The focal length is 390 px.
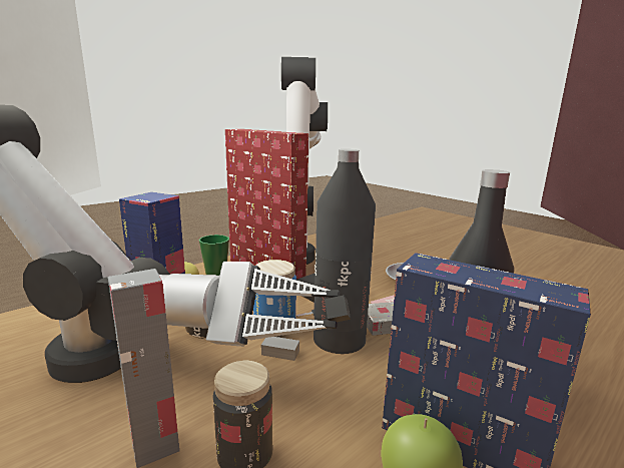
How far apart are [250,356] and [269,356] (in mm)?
29

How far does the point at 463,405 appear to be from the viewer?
403 millimetres

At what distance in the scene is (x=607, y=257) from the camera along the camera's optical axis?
107.1cm

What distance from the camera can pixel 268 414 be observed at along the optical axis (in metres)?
0.398

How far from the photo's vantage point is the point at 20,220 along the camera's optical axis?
0.498m

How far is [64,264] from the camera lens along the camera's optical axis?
489 millimetres

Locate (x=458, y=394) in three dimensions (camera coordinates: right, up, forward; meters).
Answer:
(0.152, -0.166, 0.403)

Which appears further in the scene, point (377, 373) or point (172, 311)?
point (377, 373)

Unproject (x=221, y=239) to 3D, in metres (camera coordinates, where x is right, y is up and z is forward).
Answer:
(-0.209, -0.012, 0.902)

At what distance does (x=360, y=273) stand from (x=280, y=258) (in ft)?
1.023

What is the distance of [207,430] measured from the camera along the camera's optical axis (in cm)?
46.1

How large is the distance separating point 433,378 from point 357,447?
12.1 centimetres

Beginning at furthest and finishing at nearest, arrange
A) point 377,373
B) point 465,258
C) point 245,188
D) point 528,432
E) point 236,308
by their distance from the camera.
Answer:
point 245,188
point 377,373
point 236,308
point 465,258
point 528,432

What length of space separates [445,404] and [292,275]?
30.8cm

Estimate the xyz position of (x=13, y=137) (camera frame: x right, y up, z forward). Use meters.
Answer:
(-0.389, 0.125, 0.509)

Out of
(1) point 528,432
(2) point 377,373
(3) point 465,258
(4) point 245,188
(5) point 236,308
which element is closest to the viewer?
(1) point 528,432

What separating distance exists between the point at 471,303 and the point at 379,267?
1.938 ft

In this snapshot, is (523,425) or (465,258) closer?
(523,425)

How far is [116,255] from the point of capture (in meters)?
0.548

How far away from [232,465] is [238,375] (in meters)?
0.090

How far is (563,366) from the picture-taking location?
0.342m

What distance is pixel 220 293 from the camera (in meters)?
0.518

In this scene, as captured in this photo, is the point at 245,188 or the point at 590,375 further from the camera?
the point at 245,188
